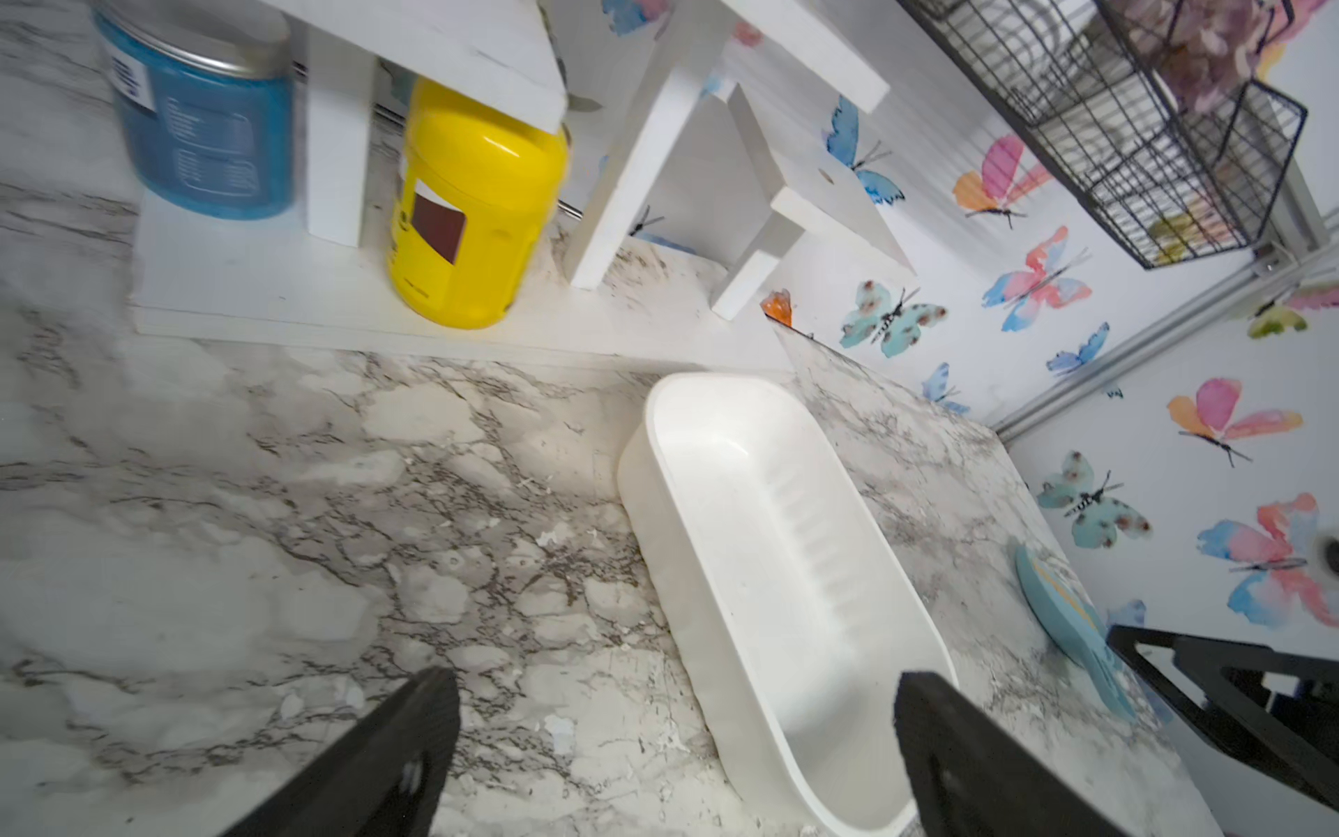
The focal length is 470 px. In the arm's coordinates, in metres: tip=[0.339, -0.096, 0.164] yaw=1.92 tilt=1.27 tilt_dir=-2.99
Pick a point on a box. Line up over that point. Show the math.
Box: at (637, 508)
Spot straight below the gripper: (477, 794)
Error right in the image ≈ 0.052 m
Error up in the image ≈ 0.131 m
Image right, in the arm's axes = (cos(yaw), sin(yaw)) = (cos(1.92), sin(1.92)) = (-0.342, 0.940)
Image up, in the arm's axes = (-sin(yaw), cos(yaw)) = (-0.940, -0.342)
Move = error right × image right + error up × image up = 0.052 × (-0.342, 0.940) + 0.131 × (-0.940, -0.342) = (-0.141, 0.004) m
Goal = tip + move = (0.339, -0.096) + (-0.141, 0.004) = (0.198, -0.092) m
Length of the move = √((-0.141)² + 0.004²) = 0.141 m
Already lined up (within 0.02 m)? 0.141 ≥ 0.02, so no
